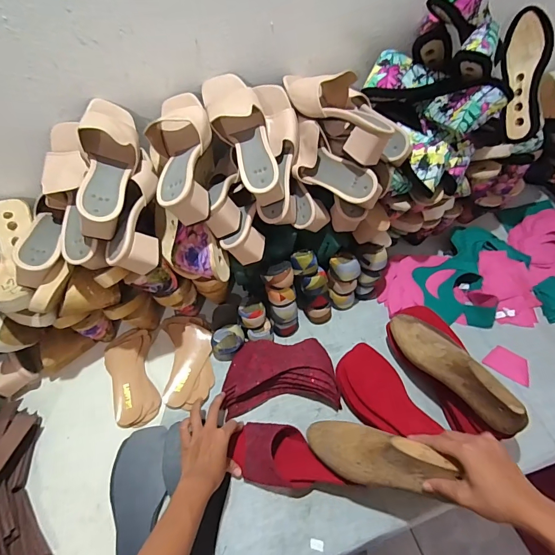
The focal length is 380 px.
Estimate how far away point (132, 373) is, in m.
0.69
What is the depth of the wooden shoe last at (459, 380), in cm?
60.0
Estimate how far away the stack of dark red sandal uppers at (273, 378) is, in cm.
68.2
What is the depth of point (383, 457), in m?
0.49
